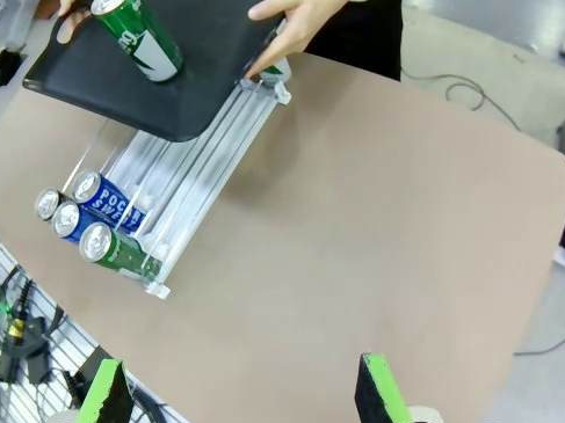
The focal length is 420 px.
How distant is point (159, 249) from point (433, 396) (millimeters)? 442 millimetres
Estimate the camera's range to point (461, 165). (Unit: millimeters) 562 millimetres
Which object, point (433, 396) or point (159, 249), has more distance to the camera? point (159, 249)
